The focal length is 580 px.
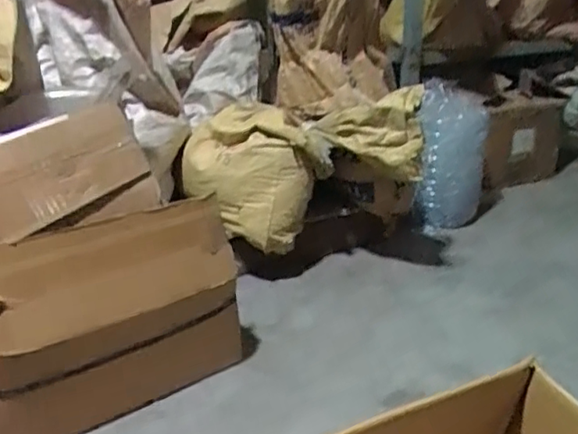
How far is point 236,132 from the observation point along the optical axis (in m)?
1.16

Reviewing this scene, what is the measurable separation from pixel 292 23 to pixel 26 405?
2.703 ft

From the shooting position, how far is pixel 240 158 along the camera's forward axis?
1142 mm

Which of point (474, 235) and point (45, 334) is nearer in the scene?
point (45, 334)

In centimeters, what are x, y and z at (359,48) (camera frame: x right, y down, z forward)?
(15.4, -36.6, 126.5)

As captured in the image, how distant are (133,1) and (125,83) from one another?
0.16 meters

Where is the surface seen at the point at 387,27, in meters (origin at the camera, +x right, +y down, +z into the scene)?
(0.265, -0.511, 1.571)

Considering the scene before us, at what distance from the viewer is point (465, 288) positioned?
121.0cm

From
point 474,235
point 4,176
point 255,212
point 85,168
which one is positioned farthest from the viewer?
point 474,235

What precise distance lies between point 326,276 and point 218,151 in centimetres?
35.1

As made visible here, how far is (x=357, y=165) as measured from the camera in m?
1.22

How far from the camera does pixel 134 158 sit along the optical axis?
2.756 feet

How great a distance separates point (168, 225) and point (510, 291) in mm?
751

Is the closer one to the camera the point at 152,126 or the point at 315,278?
the point at 152,126

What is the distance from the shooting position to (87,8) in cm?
104.9

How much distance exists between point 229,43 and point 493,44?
2.465ft

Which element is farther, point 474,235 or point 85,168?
point 474,235

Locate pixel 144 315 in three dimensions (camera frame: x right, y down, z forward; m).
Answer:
(-0.200, 0.137, 0.809)

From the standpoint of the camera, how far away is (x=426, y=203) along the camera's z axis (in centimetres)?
149.3

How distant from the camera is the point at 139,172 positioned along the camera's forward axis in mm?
856

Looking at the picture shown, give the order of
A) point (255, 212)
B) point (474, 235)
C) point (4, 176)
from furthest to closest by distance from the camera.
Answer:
point (474, 235) > point (255, 212) > point (4, 176)

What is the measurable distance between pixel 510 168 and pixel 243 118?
970 millimetres

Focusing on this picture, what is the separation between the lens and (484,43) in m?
1.61
